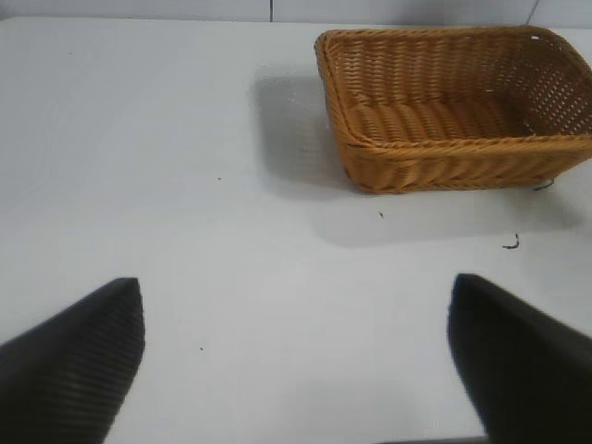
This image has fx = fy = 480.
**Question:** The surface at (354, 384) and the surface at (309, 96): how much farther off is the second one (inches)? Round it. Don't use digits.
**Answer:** Nine inches

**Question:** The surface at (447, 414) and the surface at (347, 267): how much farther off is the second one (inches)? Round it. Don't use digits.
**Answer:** Three inches

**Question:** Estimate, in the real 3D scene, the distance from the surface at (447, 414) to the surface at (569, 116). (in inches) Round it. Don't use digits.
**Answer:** Thirteen inches

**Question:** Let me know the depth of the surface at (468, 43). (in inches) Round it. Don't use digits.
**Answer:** Twenty-one inches

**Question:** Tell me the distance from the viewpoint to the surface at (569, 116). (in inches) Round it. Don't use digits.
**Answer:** Nineteen inches

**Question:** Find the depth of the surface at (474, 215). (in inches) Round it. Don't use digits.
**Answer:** Nineteen inches

